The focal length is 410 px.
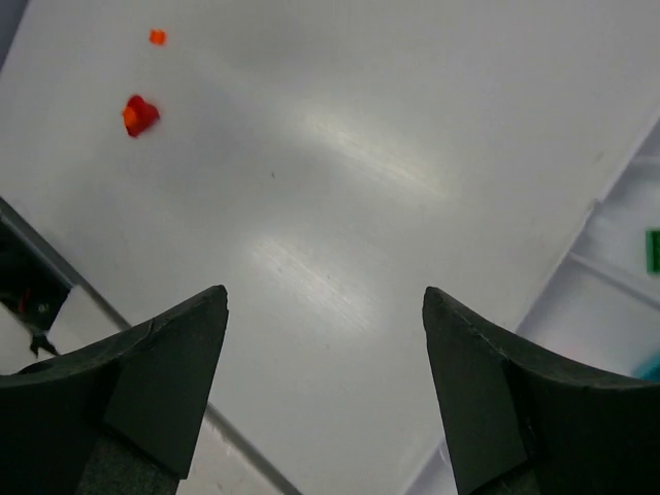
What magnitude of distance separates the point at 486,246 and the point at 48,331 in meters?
0.567

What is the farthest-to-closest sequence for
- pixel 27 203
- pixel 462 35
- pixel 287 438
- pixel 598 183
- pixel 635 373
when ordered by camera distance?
pixel 27 203
pixel 287 438
pixel 462 35
pixel 598 183
pixel 635 373

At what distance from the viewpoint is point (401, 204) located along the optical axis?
1.227 ft

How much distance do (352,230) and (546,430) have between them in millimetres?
334

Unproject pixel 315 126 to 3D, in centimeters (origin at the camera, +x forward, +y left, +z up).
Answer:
(41.4, 2.4, 12.2)

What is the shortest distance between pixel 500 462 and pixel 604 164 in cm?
31.3

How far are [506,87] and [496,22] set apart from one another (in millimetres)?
60

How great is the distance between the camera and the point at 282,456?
405 mm

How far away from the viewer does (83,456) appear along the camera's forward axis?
68 mm

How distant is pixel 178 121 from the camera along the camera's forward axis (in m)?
0.487

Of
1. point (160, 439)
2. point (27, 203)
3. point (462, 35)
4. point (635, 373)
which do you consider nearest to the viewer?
point (160, 439)

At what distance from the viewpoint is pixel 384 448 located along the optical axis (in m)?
0.366

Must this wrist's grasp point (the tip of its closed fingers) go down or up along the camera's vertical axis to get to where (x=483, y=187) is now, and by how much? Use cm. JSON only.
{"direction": "up", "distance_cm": 6.8}

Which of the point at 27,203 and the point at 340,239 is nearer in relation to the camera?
the point at 340,239

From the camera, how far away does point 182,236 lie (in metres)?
0.473

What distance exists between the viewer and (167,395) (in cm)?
9.9

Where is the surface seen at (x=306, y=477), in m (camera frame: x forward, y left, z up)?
(0.393, 0.031, -0.228)

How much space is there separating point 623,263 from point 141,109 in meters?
0.523

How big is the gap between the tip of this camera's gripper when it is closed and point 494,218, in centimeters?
24.1

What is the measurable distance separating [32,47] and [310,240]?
567mm

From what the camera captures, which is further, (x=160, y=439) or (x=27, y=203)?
(x=27, y=203)

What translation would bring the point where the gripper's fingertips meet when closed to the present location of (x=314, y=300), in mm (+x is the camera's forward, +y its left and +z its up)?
(252, 19, -36)

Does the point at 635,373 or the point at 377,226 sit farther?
the point at 377,226

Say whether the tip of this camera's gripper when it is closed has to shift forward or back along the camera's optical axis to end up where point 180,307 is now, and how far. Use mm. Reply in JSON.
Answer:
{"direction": "back", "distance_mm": 30}

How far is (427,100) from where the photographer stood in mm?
371

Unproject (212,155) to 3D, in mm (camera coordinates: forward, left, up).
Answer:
(462, 143, 103)

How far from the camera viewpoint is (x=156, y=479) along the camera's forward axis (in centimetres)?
9.4
